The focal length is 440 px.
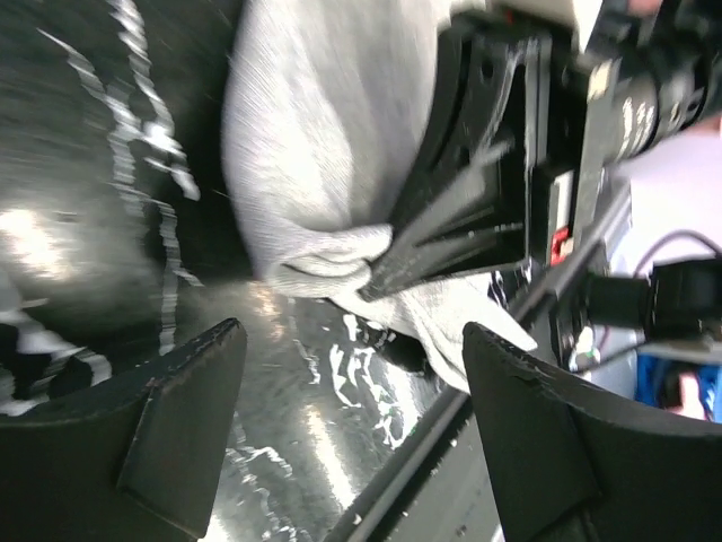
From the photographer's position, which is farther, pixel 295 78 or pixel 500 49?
pixel 295 78

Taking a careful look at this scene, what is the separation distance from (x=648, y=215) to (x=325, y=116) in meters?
0.693

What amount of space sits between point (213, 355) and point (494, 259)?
0.460 feet

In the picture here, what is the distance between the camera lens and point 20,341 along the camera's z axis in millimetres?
121

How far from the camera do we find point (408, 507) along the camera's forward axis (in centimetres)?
27.1

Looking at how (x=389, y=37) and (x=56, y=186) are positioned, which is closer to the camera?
(x=56, y=186)

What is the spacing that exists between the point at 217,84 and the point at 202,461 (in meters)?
0.129

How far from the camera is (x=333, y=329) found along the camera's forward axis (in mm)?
214

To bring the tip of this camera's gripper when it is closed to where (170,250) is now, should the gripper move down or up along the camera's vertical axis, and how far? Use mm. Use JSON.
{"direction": "up", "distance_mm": 28}

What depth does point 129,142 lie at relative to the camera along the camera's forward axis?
0.139m

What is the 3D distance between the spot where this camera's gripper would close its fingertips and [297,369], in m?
0.061

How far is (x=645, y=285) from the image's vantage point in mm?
456

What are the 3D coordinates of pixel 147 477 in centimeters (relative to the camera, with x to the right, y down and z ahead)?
(-3.9, 3.7, 7.9)

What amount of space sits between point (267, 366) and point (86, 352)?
0.070 meters

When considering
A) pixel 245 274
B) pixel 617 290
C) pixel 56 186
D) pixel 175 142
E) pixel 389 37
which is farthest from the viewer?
pixel 617 290

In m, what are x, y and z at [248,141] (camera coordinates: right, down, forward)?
(-0.042, -0.049, 0.161)

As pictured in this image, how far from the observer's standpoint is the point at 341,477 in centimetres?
22.4

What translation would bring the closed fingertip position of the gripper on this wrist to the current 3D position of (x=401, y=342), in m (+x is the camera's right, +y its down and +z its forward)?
(0.024, 0.020, 0.108)

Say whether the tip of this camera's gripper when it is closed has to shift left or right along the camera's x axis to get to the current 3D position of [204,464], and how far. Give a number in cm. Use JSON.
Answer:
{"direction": "left", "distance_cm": 3.8}

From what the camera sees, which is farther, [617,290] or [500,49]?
[617,290]

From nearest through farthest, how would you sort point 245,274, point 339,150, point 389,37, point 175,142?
point 175,142, point 245,274, point 339,150, point 389,37

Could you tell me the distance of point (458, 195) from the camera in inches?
7.21

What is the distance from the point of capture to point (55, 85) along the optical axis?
0.124 m

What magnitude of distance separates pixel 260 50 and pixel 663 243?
2.483 feet

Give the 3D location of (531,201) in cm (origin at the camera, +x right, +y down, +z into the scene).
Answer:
(7.0, -3.0, 18.1)

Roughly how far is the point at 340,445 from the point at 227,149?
0.150m

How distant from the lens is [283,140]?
174mm
